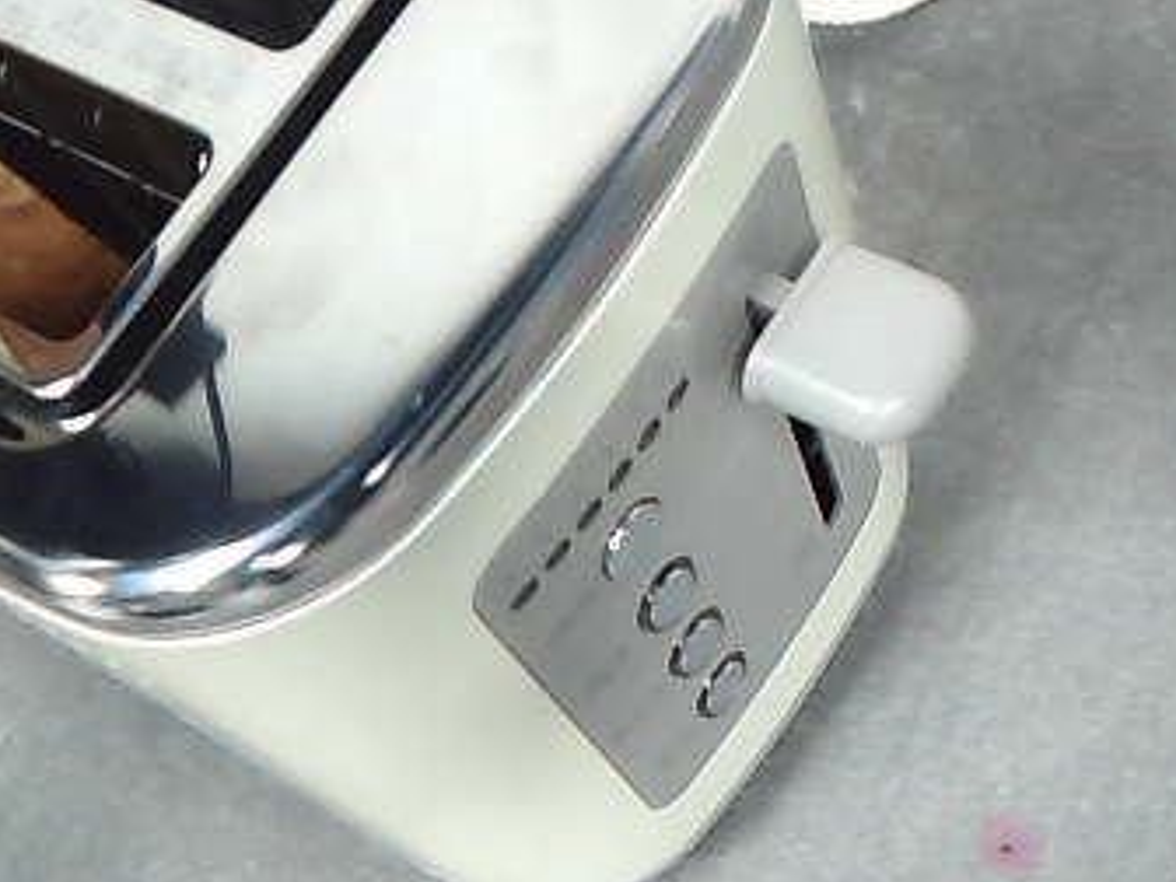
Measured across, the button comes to 3.0 cm.
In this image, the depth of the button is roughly 23.9 cm.
